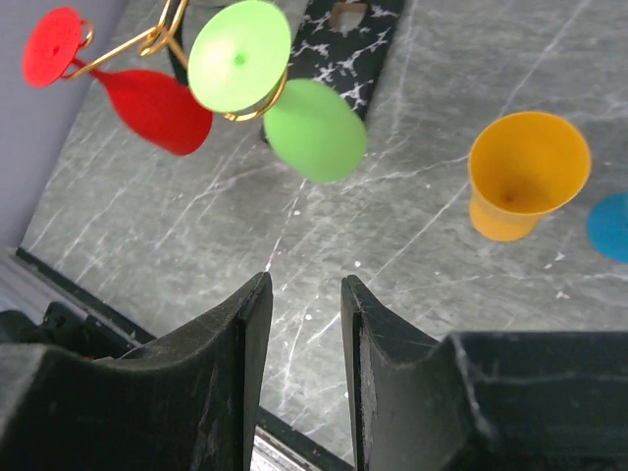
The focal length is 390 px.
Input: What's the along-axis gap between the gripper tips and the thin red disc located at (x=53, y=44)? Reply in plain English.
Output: Along where the gripper points, the separation between its tips and the thin red disc located at (x=53, y=44) is 25 centimetres.
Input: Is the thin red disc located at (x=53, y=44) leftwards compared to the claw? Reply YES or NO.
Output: YES
